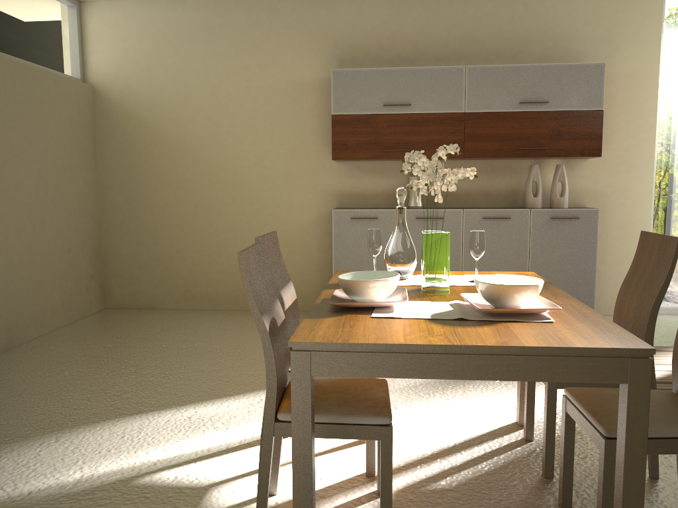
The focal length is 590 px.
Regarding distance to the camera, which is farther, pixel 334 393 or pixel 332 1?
pixel 332 1

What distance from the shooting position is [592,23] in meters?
5.21

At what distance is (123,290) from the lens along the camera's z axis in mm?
5913

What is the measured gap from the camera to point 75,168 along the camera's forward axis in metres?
5.38

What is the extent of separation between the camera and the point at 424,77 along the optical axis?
5.07m

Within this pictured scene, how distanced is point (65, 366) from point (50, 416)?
939 mm

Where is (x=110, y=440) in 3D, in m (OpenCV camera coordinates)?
(-1.12, 0.91, 2.87)

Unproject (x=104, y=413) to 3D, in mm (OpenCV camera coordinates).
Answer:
(-1281, 872, 3204)

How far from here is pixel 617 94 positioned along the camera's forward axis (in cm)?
526

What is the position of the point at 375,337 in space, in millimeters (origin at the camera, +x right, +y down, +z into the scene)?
(107, 243, 1715)

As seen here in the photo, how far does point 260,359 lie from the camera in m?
4.19

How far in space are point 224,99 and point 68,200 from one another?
170cm

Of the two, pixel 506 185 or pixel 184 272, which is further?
pixel 184 272

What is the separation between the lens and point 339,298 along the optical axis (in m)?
2.22

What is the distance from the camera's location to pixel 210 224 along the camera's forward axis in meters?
5.75

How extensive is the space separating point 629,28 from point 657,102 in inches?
27.7

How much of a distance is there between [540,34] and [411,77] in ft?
4.17

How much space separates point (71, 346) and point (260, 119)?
2609mm

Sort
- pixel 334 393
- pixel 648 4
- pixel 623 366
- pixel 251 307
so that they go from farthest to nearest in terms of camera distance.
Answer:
1. pixel 648 4
2. pixel 334 393
3. pixel 251 307
4. pixel 623 366

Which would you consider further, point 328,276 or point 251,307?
point 328,276

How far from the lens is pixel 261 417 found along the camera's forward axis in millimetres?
3144

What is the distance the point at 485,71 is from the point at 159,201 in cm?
328

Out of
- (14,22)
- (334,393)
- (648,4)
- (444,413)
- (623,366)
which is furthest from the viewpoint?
(648,4)
